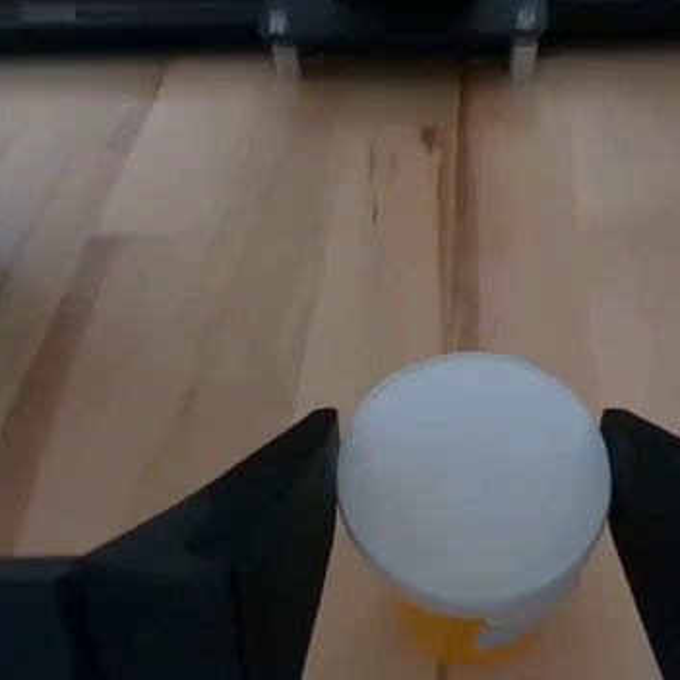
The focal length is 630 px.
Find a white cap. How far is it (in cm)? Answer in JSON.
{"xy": [475, 465], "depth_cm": 10.1}
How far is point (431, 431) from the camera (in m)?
0.105
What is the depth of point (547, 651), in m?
0.151
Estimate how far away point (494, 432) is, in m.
0.104
